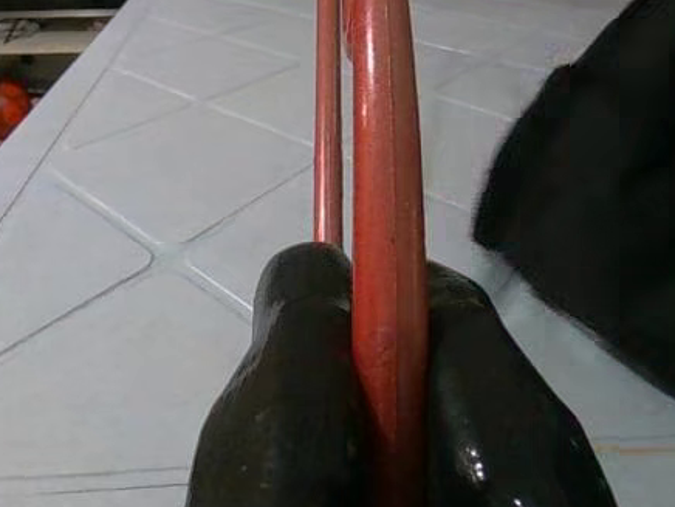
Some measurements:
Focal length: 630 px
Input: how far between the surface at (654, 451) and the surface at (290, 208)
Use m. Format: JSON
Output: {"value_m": 0.158}
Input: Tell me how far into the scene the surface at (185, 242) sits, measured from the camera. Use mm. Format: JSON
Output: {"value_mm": 236}
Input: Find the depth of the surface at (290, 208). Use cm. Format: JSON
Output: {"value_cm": 26.3}
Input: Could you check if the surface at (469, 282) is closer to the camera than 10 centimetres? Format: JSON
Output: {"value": true}
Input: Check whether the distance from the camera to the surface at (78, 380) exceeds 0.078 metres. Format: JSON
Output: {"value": true}
